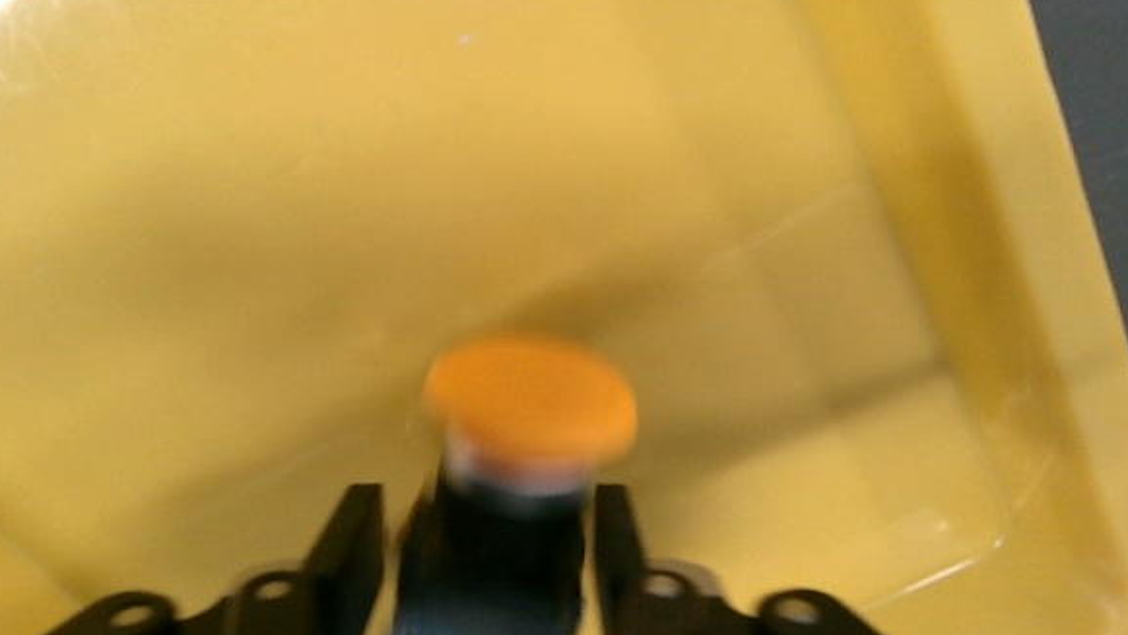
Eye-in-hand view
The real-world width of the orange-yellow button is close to 0.039 meters.
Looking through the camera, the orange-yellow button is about 0.129 meters away.
